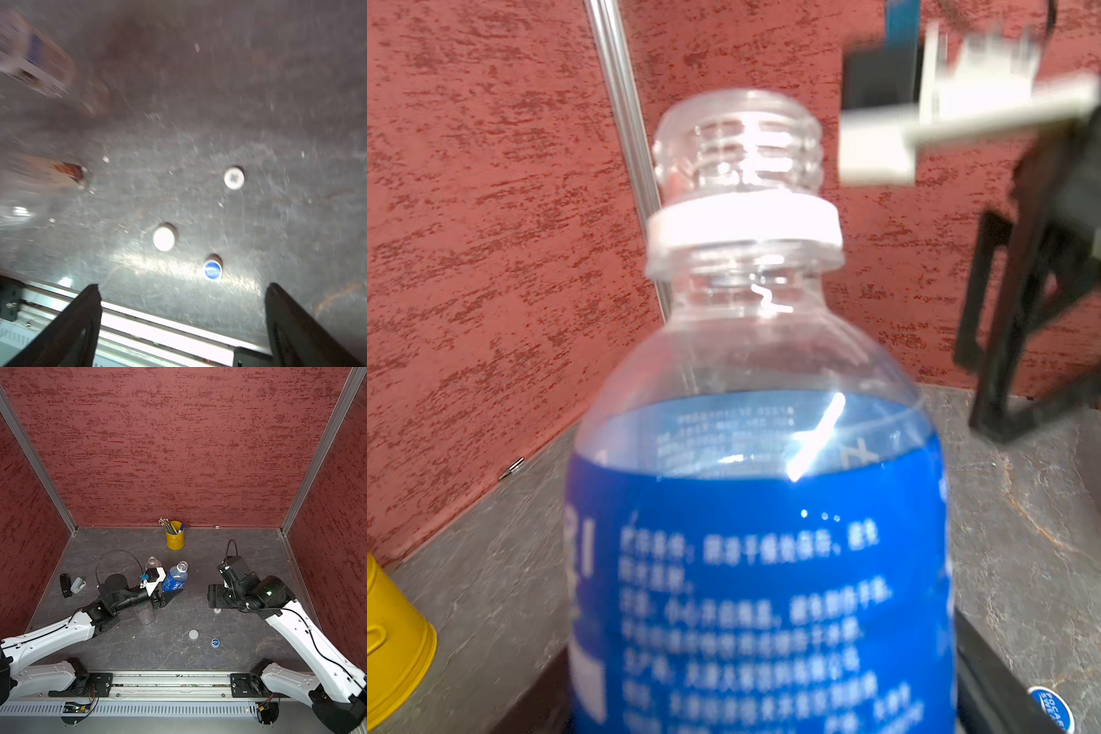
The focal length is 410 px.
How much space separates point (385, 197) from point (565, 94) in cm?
29.0

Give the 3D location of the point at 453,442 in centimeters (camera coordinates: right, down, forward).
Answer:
(-35.0, 8.8, 56.4)

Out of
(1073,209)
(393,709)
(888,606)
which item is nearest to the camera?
(888,606)

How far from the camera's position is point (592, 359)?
737 mm

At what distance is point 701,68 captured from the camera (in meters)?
0.636

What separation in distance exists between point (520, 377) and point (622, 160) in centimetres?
38.5

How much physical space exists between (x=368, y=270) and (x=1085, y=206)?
0.600 meters

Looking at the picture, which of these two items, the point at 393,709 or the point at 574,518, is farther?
the point at 393,709

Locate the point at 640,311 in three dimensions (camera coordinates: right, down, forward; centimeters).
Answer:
(-17.5, -10.1, 82.1)

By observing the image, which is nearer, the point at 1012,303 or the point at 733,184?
the point at 733,184

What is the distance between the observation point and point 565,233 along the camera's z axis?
26.12 inches

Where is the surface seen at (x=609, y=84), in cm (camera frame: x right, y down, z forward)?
(-19.9, -43.2, 69.4)

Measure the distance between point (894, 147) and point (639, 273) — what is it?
2.302ft

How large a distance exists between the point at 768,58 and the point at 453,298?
51.3cm

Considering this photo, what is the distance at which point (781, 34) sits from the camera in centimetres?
55.8

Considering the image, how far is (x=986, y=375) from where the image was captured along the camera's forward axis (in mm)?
138

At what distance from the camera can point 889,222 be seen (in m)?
0.599

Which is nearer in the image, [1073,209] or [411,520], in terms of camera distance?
[1073,209]

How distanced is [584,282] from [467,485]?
1.049ft

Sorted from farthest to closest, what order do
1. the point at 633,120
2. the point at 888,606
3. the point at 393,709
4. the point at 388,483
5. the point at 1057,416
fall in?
1. the point at 633,120
2. the point at 388,483
3. the point at 393,709
4. the point at 1057,416
5. the point at 888,606

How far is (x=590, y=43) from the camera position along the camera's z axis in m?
0.658

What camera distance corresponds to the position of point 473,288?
0.559 m

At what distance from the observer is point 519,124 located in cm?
58.2
